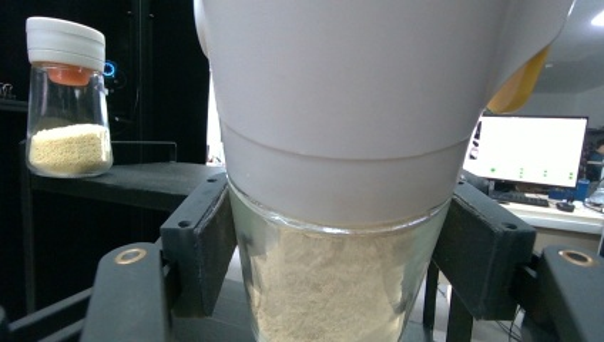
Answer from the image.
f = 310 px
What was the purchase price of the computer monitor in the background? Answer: The photograph does not show what the monitor cost, so its price cannot be determined.
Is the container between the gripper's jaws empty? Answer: No, it is not.
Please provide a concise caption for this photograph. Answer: A gripper holds a white-topped glass container of pale granules in a room with a similar container and a monitor.
Estimate depth: the jar at pixel (341,214). Use mm. Answer in JSON. Answer: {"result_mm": 66}
